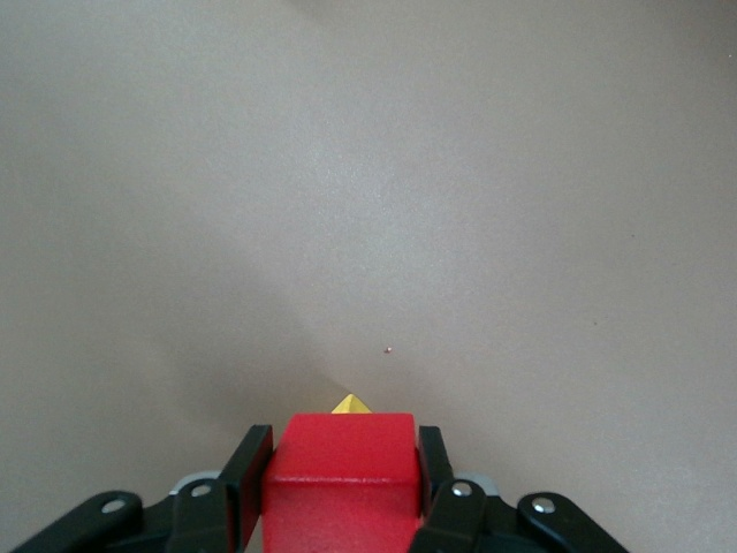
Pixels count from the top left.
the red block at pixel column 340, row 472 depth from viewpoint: 5.5 inches
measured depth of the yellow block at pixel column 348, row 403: 9.3 inches
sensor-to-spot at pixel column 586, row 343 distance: 9.5 inches
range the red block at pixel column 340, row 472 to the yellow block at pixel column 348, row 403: 3.8 inches
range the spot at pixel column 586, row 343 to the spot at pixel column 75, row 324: 11.1 inches
